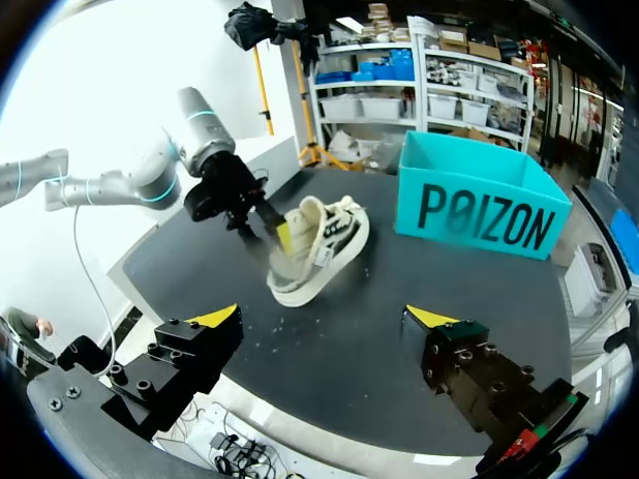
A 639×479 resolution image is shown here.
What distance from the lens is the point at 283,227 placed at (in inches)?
11.99

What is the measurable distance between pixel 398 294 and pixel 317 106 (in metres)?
2.49

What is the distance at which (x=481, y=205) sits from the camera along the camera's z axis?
1.044 feet

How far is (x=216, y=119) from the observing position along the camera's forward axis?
0.999ft

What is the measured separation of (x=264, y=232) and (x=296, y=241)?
193 mm

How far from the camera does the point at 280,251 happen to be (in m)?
0.32

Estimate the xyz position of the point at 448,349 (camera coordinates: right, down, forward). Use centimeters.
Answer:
(4.9, 4.3, 6.6)

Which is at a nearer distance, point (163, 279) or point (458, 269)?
point (458, 269)

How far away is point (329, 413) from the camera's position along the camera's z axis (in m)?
0.22

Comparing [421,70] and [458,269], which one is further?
[421,70]

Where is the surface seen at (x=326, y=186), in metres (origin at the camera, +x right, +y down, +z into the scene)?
(0.020, -0.162, 0.661)

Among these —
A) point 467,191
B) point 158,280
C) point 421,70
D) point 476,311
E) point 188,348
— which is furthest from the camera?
point 421,70

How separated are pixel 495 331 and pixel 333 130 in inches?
108.55

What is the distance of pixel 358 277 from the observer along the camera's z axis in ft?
1.25

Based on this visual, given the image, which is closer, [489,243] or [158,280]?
[489,243]

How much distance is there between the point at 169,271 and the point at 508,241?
2.609 feet

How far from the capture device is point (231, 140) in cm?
31.6

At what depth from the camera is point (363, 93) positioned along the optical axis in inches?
79.58

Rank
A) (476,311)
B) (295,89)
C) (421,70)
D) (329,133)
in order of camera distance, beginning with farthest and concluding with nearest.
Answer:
(329,133)
(295,89)
(421,70)
(476,311)

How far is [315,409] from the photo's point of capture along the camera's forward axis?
0.729ft

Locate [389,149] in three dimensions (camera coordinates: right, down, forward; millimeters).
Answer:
(661, -854, 1882)

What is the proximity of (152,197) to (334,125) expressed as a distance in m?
2.61

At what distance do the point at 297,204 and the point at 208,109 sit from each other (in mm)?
357
